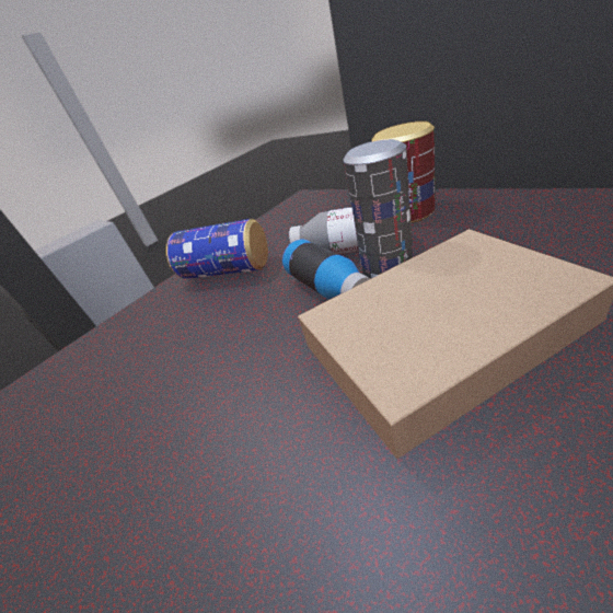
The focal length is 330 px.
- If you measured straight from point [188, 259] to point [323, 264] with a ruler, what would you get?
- 198 millimetres
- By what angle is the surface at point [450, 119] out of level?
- 90 degrees
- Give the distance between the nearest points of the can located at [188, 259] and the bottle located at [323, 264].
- 47 millimetres
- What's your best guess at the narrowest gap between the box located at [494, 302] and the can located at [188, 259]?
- 158 millimetres
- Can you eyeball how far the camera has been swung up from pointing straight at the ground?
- 54 degrees
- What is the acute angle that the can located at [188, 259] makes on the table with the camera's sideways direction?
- 11 degrees
